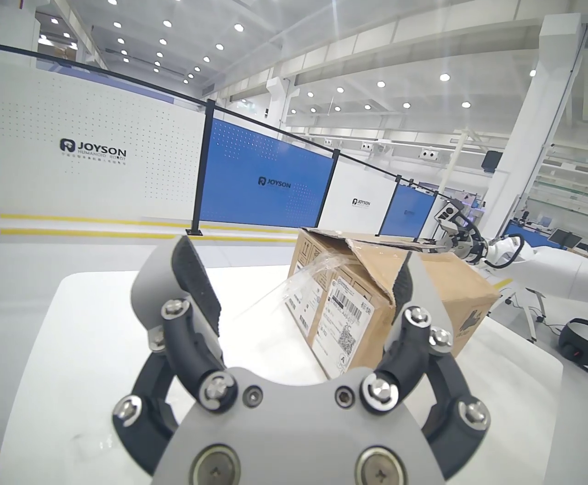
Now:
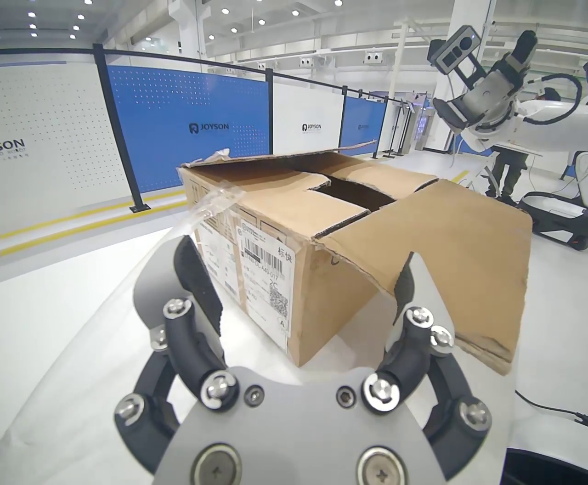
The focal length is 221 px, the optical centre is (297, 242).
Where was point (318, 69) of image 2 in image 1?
[376, 154]
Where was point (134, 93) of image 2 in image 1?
[224, 143]
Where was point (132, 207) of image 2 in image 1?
[188, 230]
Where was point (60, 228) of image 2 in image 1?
[123, 229]
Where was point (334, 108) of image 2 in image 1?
[385, 191]
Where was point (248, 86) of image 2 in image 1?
[313, 158]
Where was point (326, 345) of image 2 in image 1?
hidden
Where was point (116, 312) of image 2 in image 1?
hidden
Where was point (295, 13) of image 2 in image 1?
[367, 107]
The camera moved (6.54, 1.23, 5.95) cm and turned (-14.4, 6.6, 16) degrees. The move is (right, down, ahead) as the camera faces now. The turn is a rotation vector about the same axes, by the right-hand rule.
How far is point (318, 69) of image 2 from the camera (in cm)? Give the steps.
Same point in image 1: (376, 154)
Lens distortion: too large to triangulate
Depth ≈ 530.8 cm
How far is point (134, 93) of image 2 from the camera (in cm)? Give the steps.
Same point in image 1: (224, 143)
Lens distortion: too large to triangulate
Depth ≈ 153.6 cm
